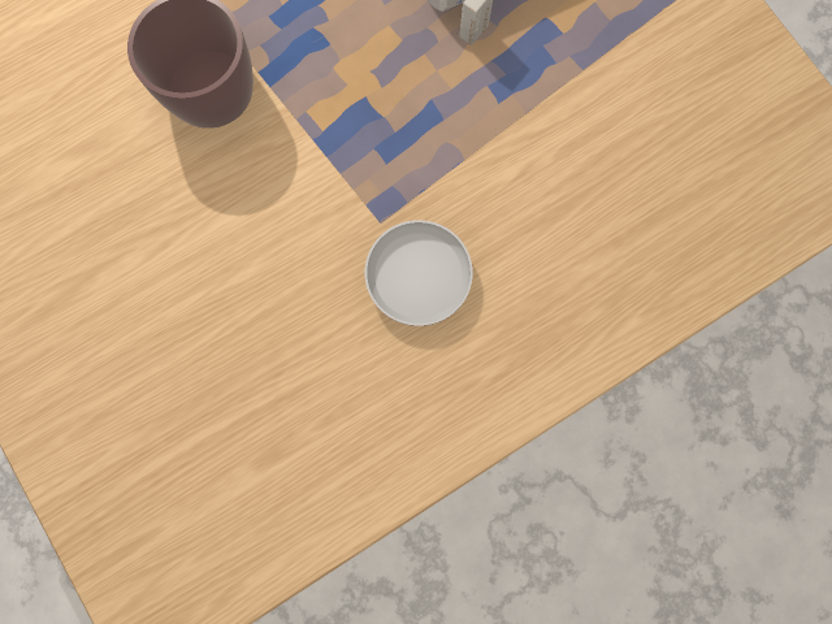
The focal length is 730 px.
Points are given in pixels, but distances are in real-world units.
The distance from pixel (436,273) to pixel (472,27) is 217 mm.
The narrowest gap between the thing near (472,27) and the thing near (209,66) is 183 mm.
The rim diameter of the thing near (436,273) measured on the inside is 86 mm.
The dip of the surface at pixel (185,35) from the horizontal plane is 82 degrees.
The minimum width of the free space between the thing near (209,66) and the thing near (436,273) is 166 mm.
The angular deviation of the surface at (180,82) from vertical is 89 degrees.
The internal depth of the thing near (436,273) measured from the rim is 12 mm.
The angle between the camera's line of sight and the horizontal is 80 degrees.
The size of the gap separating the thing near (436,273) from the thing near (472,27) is 174 mm.
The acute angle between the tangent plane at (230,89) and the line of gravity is 2 degrees.
